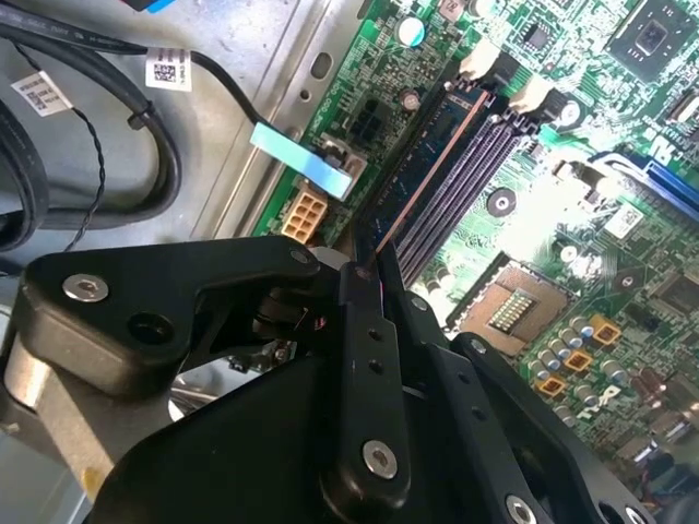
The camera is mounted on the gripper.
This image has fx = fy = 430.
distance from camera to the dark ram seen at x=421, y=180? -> Its depth is about 0.140 m.
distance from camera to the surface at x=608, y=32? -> Its depth is about 0.143 m.
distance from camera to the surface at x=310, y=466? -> Its depth is about 0.065 m.
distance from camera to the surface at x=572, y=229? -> Its depth is about 0.178 m.
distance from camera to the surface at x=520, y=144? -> Its depth is about 0.159 m.
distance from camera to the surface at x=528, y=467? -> Its depth is about 0.091 m.
